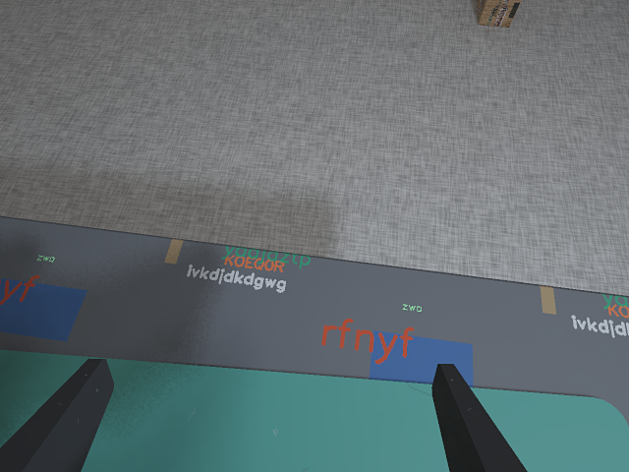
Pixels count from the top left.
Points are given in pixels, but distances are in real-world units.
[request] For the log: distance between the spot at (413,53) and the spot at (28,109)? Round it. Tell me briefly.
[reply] I get 1.4m.
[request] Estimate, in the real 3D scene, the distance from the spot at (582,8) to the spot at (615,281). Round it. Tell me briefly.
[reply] Close to 1.2m.
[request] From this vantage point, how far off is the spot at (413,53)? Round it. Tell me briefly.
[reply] 1.5m.
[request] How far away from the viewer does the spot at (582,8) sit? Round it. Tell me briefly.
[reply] The camera is 1.6m from the spot at (582,8).
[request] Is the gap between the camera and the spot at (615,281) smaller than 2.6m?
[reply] yep
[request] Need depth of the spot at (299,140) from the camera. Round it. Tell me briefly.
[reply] It's roughly 1.4m from the lens.
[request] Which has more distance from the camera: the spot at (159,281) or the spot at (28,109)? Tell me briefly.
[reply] Probably the spot at (28,109).
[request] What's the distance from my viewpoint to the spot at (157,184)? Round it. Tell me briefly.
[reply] Maybe 1.3m.
